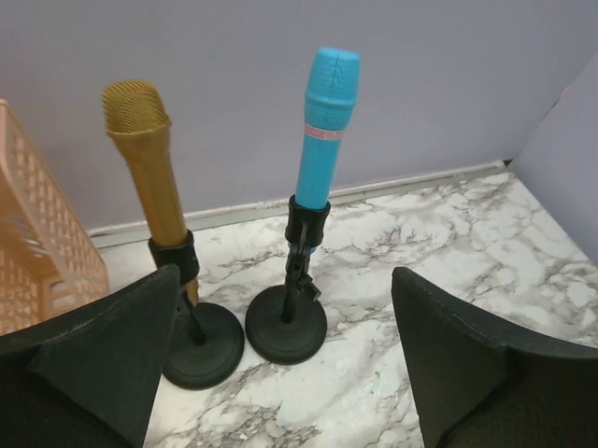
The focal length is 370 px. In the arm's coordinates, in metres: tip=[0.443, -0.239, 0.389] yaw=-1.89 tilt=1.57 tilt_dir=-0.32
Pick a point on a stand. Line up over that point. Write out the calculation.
Stand: at (285, 317)
Spot straight below the gripper: (252, 440)
Offset right in the picture ≈ 0.031 m
Offset up in the picture ≈ 0.137 m
Picture right, in the arm's axes = (cos(yaw), sin(yaw)) = (cos(-1.89), sin(-1.89)) = (-0.314, -0.949)
Picture up, in the arm's axes = (-sin(yaw), cos(yaw)) = (0.949, -0.314)
Move = offset right × picture right + offset up × picture up = 0.031 × (-0.314, -0.949) + 0.137 × (0.949, -0.314) = (0.120, -0.072) m
Target = tip + move = (0.443, -0.239) + (0.120, -0.072) = (0.563, -0.311) m
Length of the move = √(0.120² + (-0.072)²) = 0.140 m
Already lined up (within 0.02 m)? 0.140 ≥ 0.02, so no
